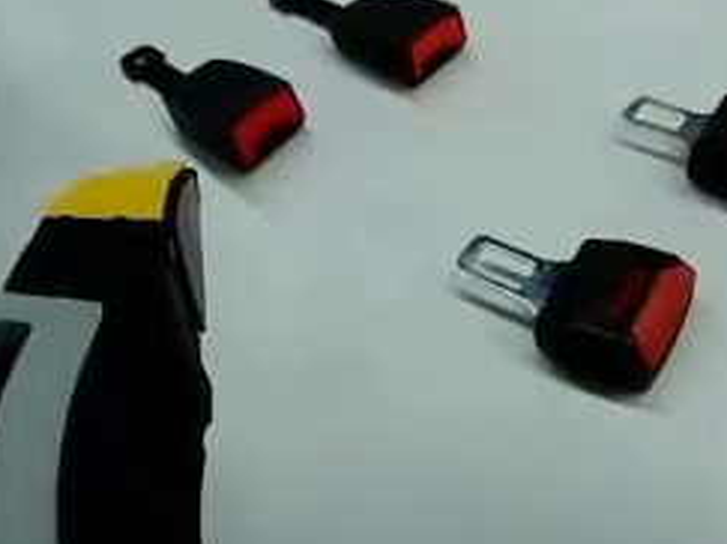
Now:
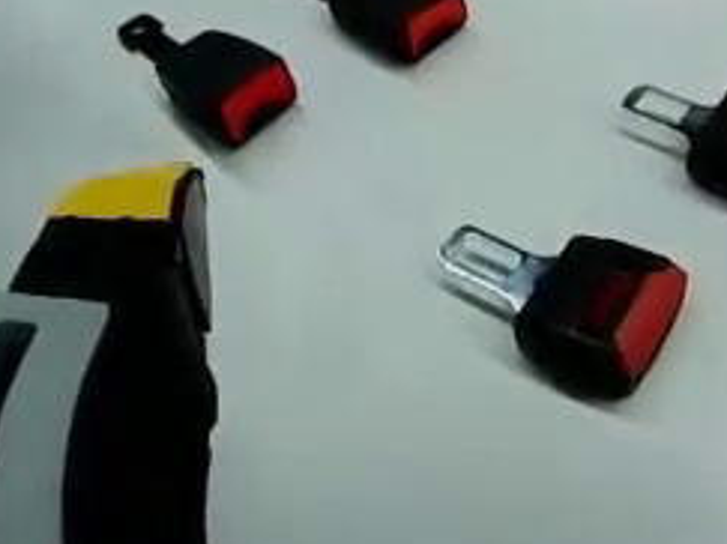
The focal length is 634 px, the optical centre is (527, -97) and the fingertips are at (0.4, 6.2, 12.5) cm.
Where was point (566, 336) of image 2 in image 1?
[586, 332]
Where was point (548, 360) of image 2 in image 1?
[567, 357]
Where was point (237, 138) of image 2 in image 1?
[249, 162]
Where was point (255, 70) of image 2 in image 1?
[263, 96]
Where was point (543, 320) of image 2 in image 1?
[562, 320]
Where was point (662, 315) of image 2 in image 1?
[675, 311]
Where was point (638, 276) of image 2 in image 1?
[651, 274]
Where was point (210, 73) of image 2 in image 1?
[218, 100]
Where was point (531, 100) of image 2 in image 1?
[532, 115]
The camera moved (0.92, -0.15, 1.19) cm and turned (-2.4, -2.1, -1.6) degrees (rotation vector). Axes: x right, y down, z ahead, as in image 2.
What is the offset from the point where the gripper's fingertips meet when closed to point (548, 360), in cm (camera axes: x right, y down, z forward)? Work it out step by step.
Same point in image 1: (567, 357)
Lens distortion: too large to triangulate
Depth ≈ 17.0 cm
Right of the camera ≈ 0.7 cm
Down from the camera ≈ 15.2 cm
Offset = (right, down, depth) − fingertips = (0.7, 15.2, 17.0) − (0.4, 6.2, 12.5) = (0.3, 9.0, 4.5) cm
If I closed now, would that point be between the fingertips? no
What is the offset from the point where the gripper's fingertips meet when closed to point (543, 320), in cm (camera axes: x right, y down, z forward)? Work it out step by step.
Same point in image 1: (562, 320)
Lens distortion: too large to triangulate
Depth ≈ 17.2 cm
Right of the camera ≈ 0.5 cm
Down from the camera ≈ 13.4 cm
Offset = (right, down, depth) − fingertips = (0.5, 13.4, 17.2) − (0.4, 6.2, 12.5) = (0.1, 7.2, 4.7) cm
If I closed now, would that point be between the fingertips? no
